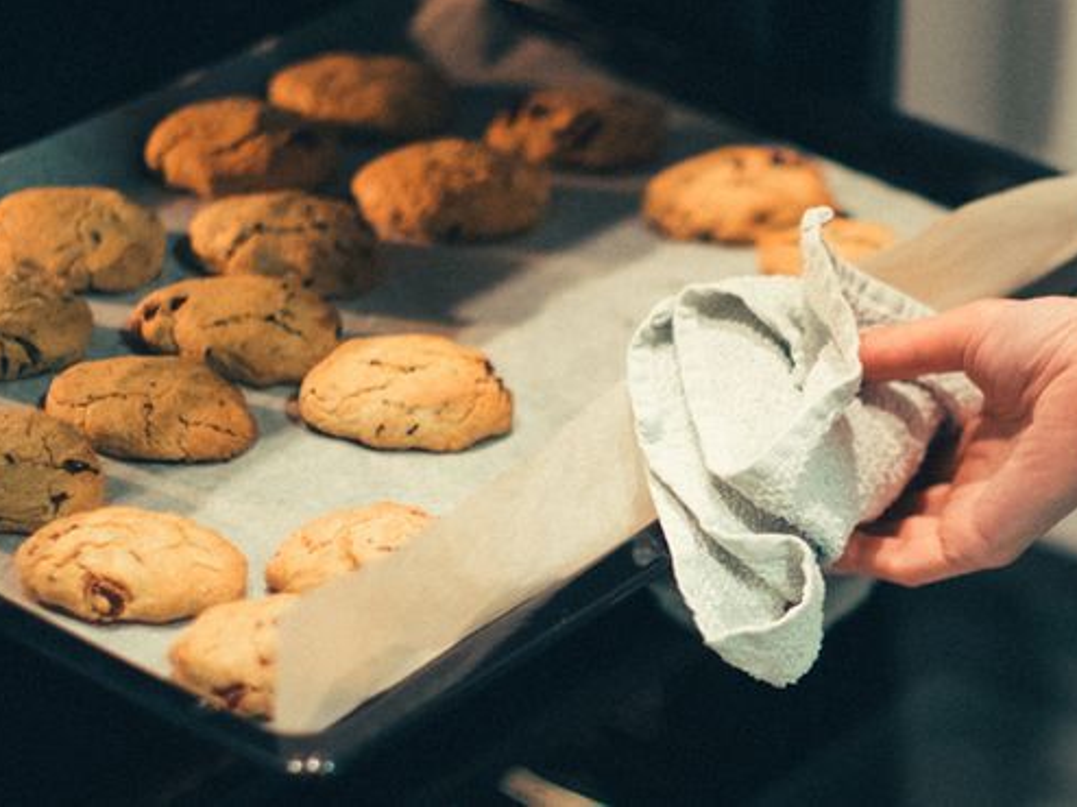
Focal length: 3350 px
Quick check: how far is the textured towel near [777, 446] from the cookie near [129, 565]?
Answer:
Approximately 23.5 cm.
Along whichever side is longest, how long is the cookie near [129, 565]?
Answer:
Approximately 8.2 cm.
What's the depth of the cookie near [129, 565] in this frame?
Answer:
Approximately 118.2 cm.
